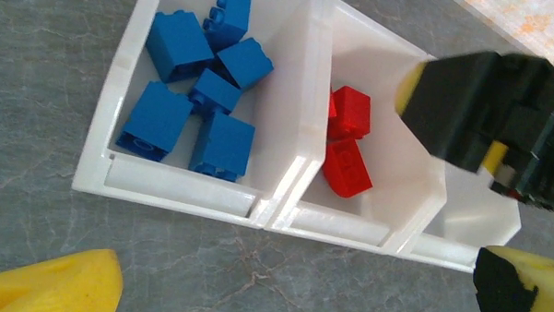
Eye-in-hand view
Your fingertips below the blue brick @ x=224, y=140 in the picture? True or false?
True
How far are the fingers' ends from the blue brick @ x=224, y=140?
6.4 inches
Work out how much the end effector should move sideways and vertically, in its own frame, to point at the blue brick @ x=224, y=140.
Left: 1.9 inches, down: 1.6 inches
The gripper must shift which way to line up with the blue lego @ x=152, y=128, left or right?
Left
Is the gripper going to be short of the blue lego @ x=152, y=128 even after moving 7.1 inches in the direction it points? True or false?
False
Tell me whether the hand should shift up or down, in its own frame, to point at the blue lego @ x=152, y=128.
Down
